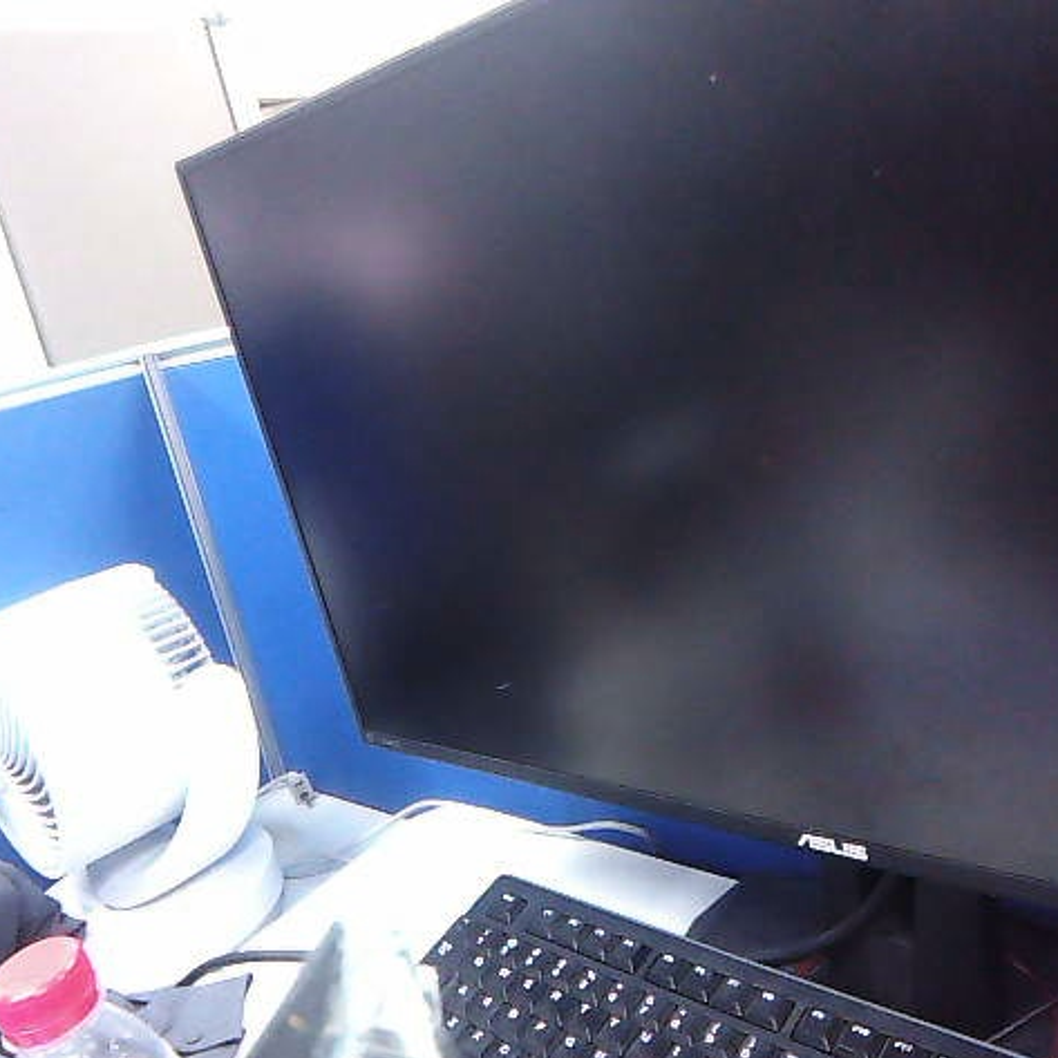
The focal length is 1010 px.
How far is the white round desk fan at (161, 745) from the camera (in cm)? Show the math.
Real size ≈ 20.7 cm
Edges: (10, 839), (245, 695)
Apparent size = sqrt((245 - 10)^2 + (839 - 695)^2) = 276 px
Distance = focal length * real size / apparent size = 1010 * 20.7 / 276 = 75.8 cm
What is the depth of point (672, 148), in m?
0.36
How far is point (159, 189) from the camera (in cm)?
211.2
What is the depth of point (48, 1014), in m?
0.29
